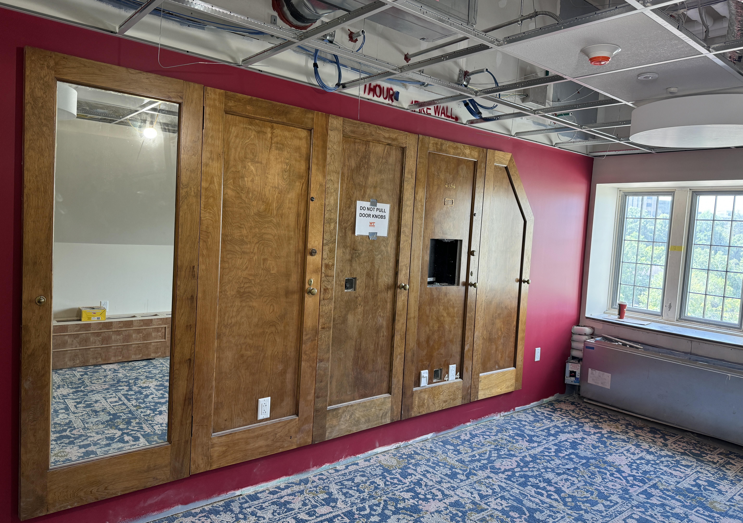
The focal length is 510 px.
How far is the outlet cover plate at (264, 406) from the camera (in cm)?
331.4
